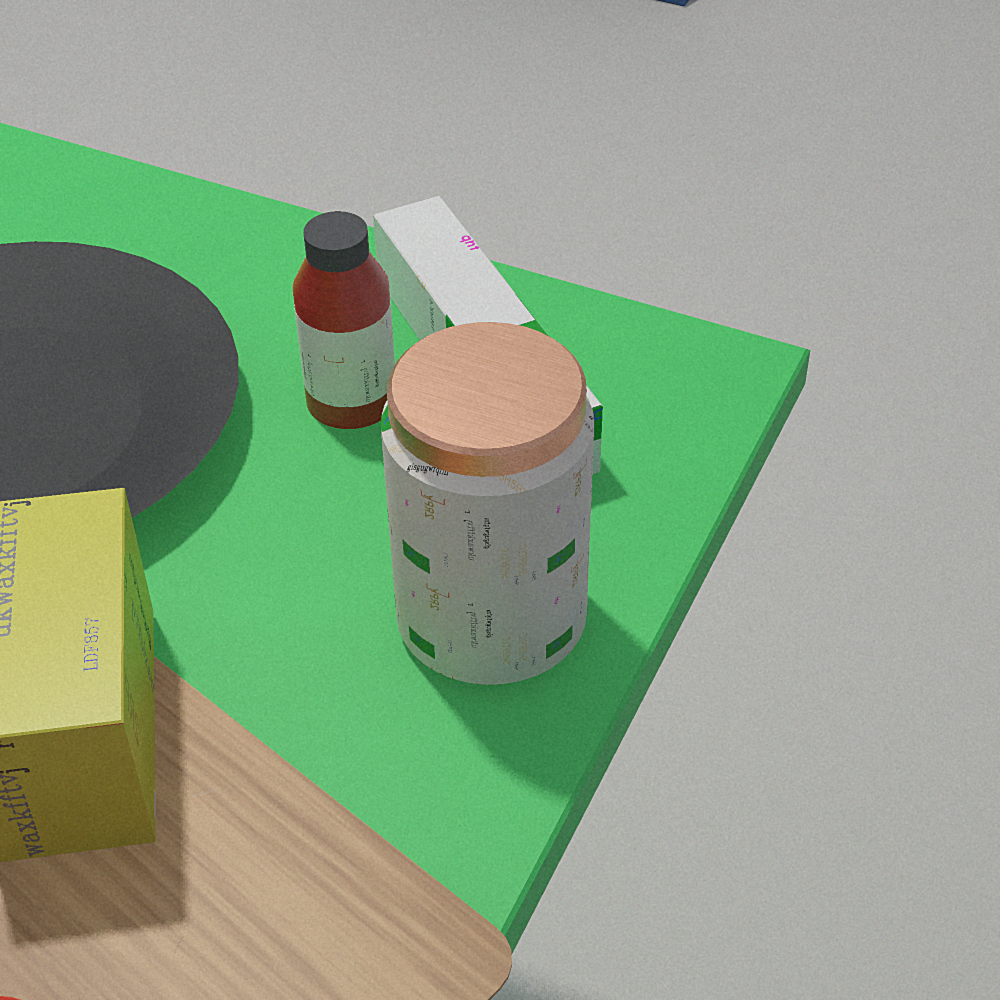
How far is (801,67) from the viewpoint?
7.510ft

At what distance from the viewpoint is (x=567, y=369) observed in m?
0.682

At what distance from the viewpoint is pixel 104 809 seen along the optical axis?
67.3 cm

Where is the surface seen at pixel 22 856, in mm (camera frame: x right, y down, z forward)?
(-190, 141, 687)

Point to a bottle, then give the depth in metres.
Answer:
[343,323], 0.817 metres

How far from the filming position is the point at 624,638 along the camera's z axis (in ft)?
2.522

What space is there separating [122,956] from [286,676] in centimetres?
14.6

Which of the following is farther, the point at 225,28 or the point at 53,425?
the point at 225,28

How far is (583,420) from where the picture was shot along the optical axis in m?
0.677

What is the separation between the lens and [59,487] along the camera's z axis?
2.724 ft

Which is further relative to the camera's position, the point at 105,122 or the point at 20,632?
the point at 105,122

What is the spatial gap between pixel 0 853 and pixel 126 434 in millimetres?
244

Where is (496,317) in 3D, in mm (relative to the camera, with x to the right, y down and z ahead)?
(-2, -90, 856)

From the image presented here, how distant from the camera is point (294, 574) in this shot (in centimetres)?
79.8

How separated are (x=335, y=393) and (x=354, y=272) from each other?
0.069 metres

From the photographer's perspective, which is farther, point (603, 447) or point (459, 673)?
point (603, 447)

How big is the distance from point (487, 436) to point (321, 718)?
161mm

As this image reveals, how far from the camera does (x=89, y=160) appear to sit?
1032mm
